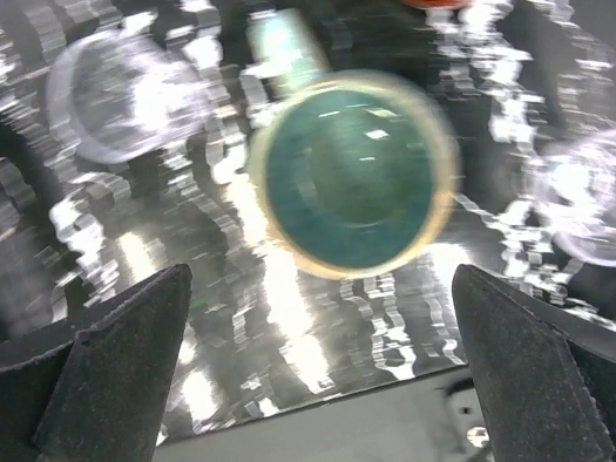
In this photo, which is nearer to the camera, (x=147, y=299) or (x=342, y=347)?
(x=147, y=299)

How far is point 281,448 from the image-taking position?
35.0cm

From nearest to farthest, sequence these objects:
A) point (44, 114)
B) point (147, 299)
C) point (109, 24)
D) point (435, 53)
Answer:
point (147, 299) → point (435, 53) → point (109, 24) → point (44, 114)

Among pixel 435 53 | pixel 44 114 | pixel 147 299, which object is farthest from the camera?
pixel 44 114

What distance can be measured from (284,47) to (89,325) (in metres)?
0.161

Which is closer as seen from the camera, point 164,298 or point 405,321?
point 164,298

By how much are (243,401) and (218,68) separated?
0.782 ft

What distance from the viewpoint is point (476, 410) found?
0.997 ft

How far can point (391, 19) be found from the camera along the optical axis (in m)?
0.266

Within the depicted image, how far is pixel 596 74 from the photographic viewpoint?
0.826 ft

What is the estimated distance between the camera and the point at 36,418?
7.4 cm

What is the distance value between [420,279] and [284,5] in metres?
0.193

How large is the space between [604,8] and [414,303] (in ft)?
0.674

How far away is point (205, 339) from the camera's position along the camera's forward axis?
0.342m

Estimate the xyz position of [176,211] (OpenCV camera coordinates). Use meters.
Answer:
(-0.091, -0.014, 0.322)

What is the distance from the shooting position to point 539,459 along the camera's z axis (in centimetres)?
9.1

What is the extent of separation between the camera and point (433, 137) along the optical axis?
0.200m

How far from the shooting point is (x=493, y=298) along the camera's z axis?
113 millimetres

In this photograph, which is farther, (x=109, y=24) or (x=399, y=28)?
(x=109, y=24)

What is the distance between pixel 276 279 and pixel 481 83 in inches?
7.17

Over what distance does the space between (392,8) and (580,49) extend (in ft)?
0.360

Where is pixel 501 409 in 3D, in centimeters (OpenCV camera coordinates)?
(4.7, 4.3, 10.9)

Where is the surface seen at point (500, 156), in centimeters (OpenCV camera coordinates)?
(11.7, -4.5, 27.3)
